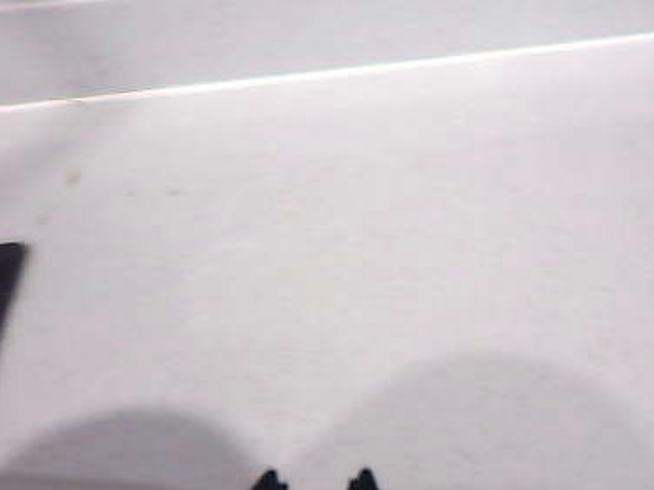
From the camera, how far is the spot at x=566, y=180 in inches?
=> 12.7
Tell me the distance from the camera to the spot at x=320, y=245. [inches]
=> 12.1
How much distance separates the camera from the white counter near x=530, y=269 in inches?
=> 11.3
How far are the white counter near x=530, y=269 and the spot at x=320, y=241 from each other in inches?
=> 3.2
